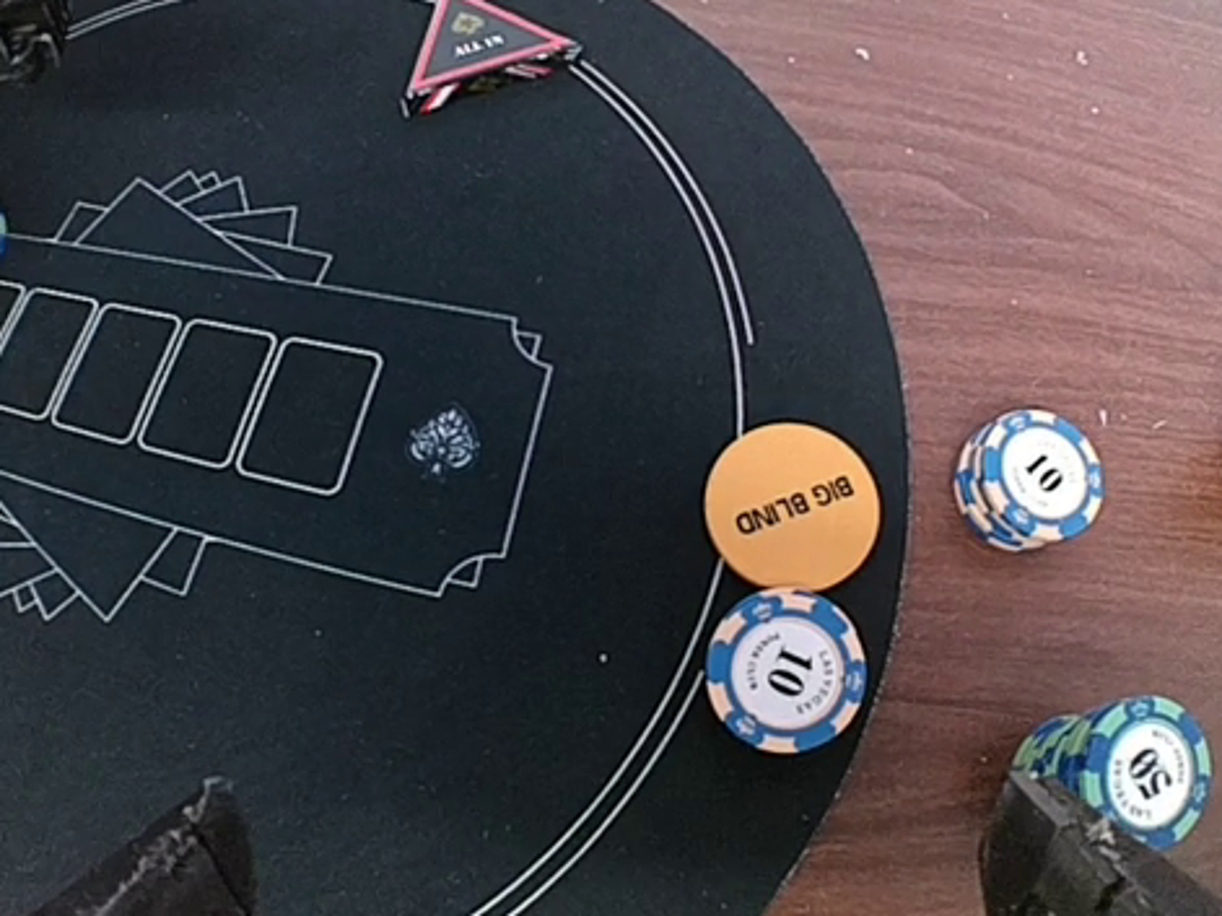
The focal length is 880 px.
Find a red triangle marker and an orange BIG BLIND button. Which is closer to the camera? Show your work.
Red triangle marker: at (478, 45), depth ≈ 30.7 cm
Orange BIG BLIND button: at (790, 504), depth ≈ 23.4 cm
Depths: 23.4 < 30.7
Closer: orange BIG BLIND button
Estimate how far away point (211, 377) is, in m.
0.250
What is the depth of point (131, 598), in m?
0.216
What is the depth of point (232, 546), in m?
0.226
